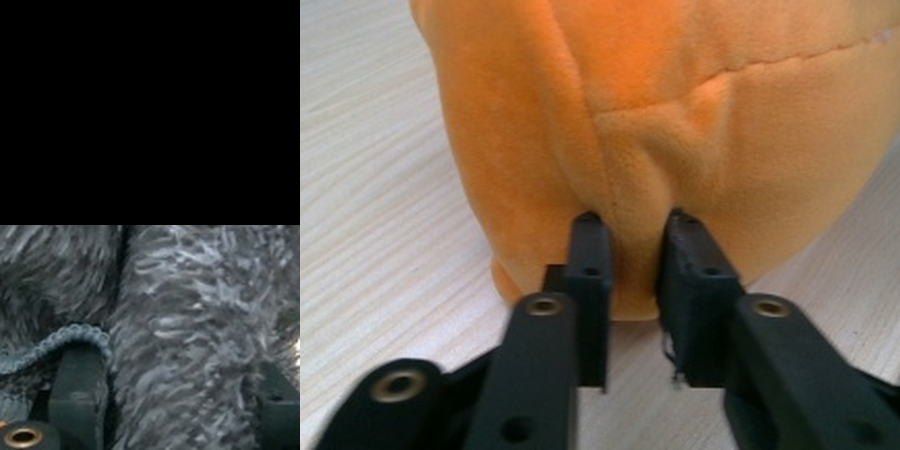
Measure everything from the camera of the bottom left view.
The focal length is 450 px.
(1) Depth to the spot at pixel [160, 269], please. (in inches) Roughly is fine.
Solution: 3 inches.
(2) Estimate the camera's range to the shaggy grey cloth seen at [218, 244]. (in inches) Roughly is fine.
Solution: 3 inches.
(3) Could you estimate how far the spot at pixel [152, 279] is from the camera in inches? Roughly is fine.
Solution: 3 inches.
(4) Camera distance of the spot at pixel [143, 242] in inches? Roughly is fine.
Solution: 3 inches.
